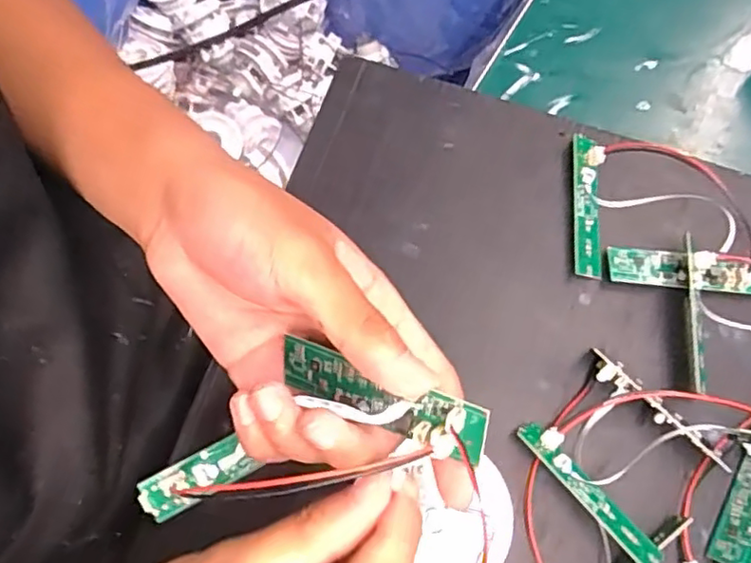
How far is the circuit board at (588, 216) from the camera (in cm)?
34.4
